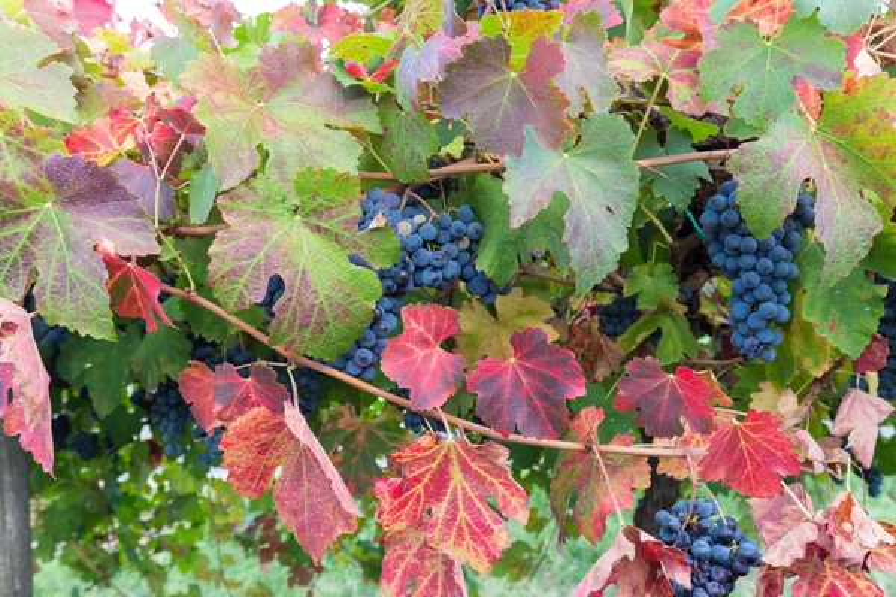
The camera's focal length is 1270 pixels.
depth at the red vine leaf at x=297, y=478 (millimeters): 925
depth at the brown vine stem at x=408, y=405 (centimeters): 97.2
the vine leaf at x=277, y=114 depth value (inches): 38.0
